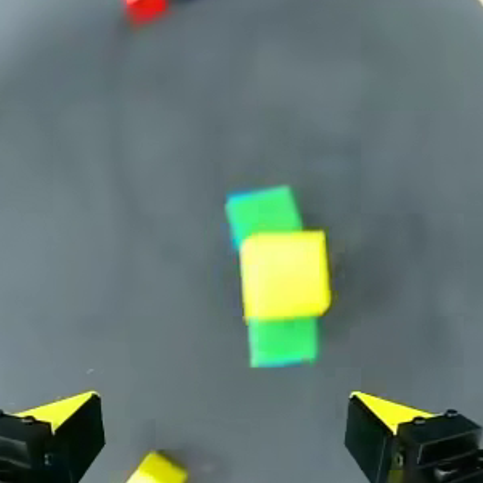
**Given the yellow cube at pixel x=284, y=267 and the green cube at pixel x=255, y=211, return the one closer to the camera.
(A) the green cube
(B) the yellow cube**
B

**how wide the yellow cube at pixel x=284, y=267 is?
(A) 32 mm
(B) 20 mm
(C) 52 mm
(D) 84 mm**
A

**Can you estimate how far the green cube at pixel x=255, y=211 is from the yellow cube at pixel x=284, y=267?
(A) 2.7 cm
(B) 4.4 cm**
B

